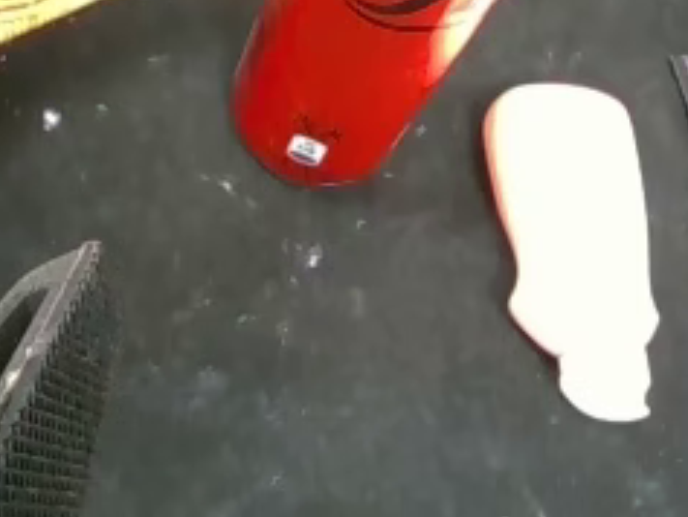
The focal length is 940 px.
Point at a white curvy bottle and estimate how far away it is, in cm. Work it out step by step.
Location: (561, 137)
Edges: (552, 84), (601, 420)
Span in the image = sqrt((601 - 552)**2 + (420 - 84)**2) = 340 px
Real span ~ 11.7 cm
Depth = focal length * real span / span in the image = 940 * 11.7 / 340 = 32.3 cm
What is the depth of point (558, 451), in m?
0.30
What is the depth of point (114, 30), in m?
0.30
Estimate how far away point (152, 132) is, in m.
0.29
